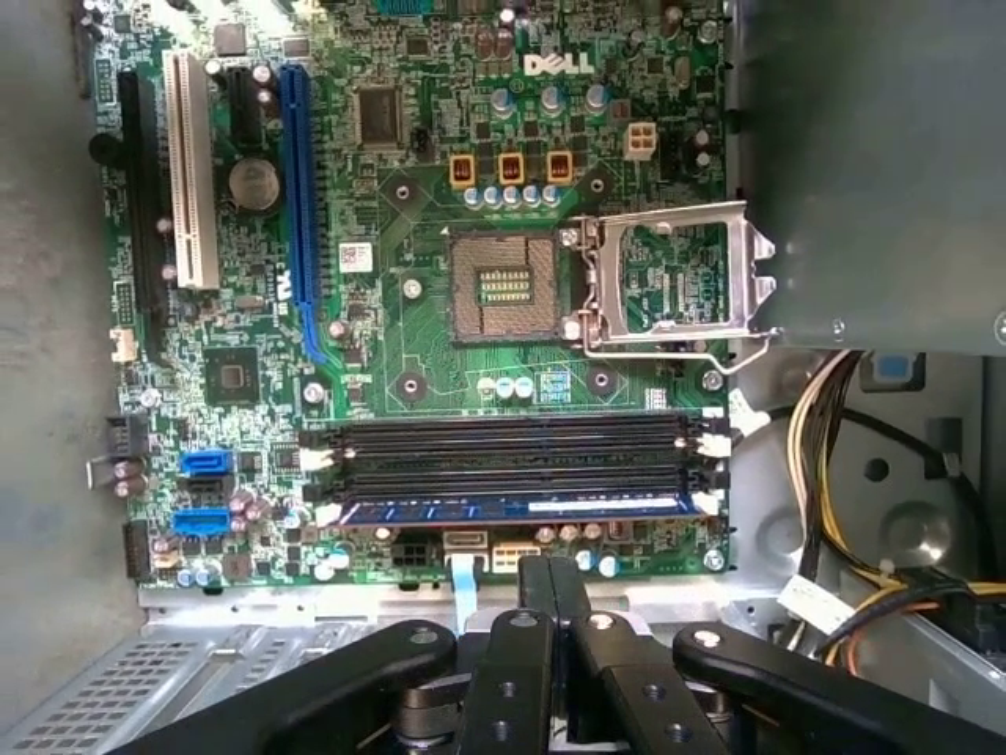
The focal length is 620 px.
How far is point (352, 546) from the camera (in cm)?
25.2
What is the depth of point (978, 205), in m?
0.120
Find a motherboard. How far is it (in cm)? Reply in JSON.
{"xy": [411, 236], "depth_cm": 24.2}
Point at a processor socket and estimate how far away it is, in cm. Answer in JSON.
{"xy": [500, 287], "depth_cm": 24.2}
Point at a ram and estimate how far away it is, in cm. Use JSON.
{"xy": [519, 507], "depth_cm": 23.3}
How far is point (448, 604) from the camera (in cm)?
26.6
